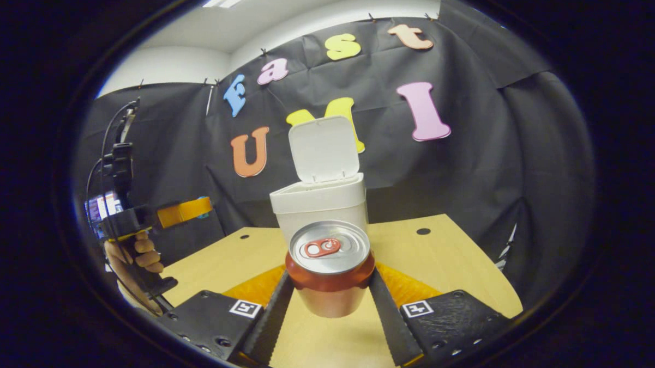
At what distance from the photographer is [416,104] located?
1.870 ft

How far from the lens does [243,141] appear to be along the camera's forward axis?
951 millimetres

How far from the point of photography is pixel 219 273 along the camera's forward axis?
45.3 centimetres

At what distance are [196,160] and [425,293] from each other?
135.8 centimetres

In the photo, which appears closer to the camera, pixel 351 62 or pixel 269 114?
pixel 351 62

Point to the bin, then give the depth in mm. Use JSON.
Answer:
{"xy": [318, 201], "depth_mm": 322}

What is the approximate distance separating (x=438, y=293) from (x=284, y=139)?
2.927 ft

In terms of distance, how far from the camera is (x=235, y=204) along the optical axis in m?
1.024

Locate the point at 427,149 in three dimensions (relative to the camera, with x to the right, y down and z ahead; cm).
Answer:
(39.1, -15.7, 59.4)

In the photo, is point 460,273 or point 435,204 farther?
point 435,204

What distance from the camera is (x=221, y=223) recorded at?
105.9 centimetres

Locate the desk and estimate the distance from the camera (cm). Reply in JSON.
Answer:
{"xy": [452, 258], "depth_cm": 34.7}

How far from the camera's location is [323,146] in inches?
19.18

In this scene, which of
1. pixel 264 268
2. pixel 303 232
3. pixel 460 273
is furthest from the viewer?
pixel 264 268

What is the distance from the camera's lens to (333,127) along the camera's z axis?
465 millimetres

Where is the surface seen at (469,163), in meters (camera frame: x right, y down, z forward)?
(0.582, -0.101, 0.541)

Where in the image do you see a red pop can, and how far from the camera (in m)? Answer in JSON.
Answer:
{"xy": [330, 266], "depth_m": 0.099}

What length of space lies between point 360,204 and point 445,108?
1.984ft

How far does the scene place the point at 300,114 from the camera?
79.6 centimetres

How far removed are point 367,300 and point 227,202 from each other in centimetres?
108.8
